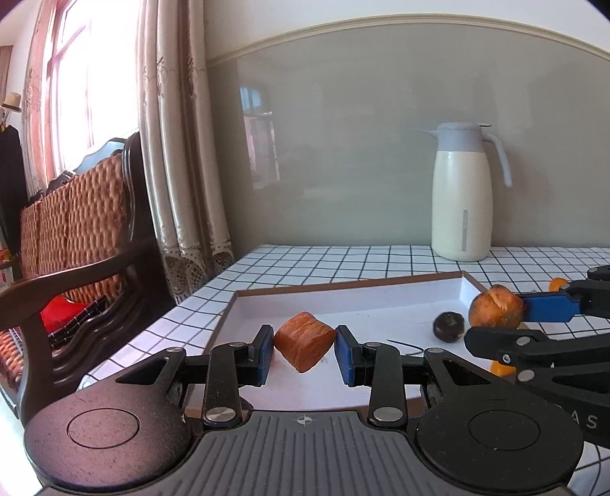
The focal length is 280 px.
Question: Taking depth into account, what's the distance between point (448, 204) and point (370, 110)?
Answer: The actual distance between point (448, 204) and point (370, 110) is close to 11.0 inches.

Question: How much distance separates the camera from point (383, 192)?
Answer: Point (383, 192) sits 24.8 inches from the camera.

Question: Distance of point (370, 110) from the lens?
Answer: The distance from the camera to point (370, 110) is 22.6 inches.

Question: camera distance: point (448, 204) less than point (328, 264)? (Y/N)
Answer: Y.

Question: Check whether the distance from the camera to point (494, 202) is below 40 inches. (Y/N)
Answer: Y.

